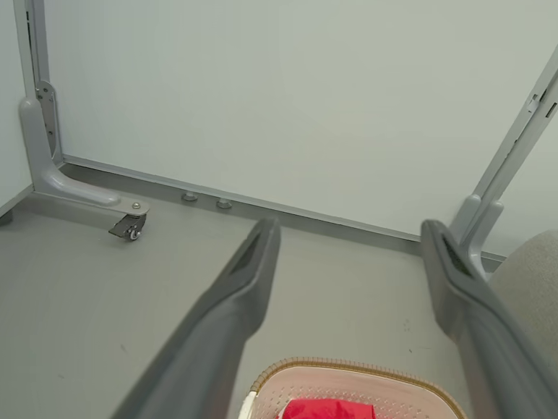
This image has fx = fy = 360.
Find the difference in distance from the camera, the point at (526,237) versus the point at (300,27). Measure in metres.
0.202 m.

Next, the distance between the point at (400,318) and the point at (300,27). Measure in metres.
0.631 m.

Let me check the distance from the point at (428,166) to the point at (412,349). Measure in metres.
0.408 m.

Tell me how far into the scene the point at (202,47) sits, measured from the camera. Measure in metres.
0.697 m.

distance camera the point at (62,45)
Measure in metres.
0.724 m.

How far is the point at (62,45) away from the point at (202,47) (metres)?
0.263 m.

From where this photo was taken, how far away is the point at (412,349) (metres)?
0.686 m.

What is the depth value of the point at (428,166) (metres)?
0.778 m.

